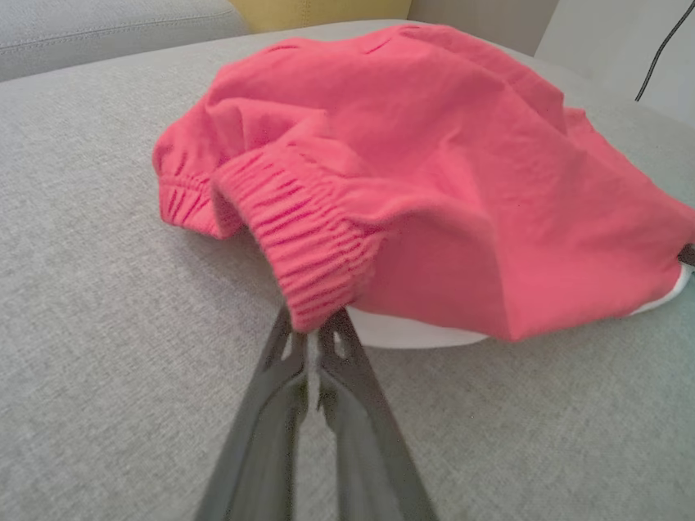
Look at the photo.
Operator: What's the z-distance of the garment at column 441, row 164 from the camera? (in m)
Robot: Roughly 0.163 m.
Operator: What depth would a depth sensor at the camera report for the spot at pixel column 223, row 348? (in m)
Robot: Roughly 0.132 m.
Operator: From where this photo was taken, how far away is the spot at pixel column 102, row 305? (in m)
Robot: Roughly 0.132 m.
Operator: Estimate depth: the spot at pixel column 157, row 370. (in m)
Robot: Roughly 0.121 m.
Operator: Is the spot at pixel column 457, row 0 more than 2 m from where the picture was taken?
Robot: No.
Operator: The spot at pixel column 21, row 319 — depth? (in m)
Robot: Roughly 0.122 m.
Operator: How far from the camera would you say the spot at pixel column 585, row 260 is? (in m)
Robot: Roughly 0.195 m.
Operator: Judging from the image, how far is the spot at pixel column 585, row 260 from the garment at column 441, row 164? (in m)
Robot: Roughly 0.089 m.
